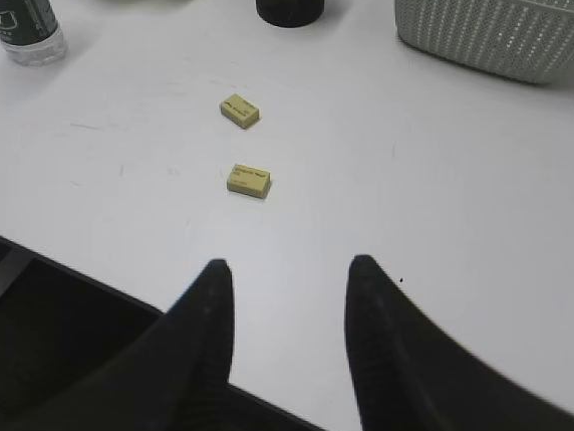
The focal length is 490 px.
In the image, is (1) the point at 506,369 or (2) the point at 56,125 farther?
(2) the point at 56,125

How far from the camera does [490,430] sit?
0.192ft

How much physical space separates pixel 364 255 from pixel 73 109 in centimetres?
28.9

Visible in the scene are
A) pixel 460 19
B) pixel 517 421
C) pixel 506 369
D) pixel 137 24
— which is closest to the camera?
pixel 517 421

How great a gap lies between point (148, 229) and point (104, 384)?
0.313 metres

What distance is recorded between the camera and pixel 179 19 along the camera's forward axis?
1.678ft

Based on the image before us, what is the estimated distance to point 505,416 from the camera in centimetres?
6.2

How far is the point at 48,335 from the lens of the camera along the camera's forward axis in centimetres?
101.9

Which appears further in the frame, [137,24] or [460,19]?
[137,24]

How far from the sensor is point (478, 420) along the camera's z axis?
61mm

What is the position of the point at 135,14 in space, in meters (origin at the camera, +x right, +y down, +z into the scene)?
(-0.158, -0.211, 0.515)

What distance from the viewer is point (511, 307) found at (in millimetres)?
338

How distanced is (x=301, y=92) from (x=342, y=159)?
86 millimetres

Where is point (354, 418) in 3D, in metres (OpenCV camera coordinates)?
(0.041, 0.122, 0.302)

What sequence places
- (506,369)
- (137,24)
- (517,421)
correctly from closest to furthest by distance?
(517,421) < (506,369) < (137,24)

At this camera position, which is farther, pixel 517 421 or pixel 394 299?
pixel 394 299

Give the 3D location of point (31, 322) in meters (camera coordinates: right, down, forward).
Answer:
(-0.518, 0.217, 1.030)

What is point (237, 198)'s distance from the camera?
0.388 meters

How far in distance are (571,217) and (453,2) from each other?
20.5 cm

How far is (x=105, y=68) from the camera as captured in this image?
0.470m

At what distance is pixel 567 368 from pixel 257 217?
9.09 inches

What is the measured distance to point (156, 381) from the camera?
0.072 m

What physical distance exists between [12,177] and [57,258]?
0.298 feet
